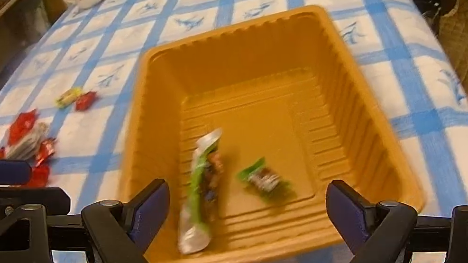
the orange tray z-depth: 40.3 centimetres
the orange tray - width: 21.0 centimetres
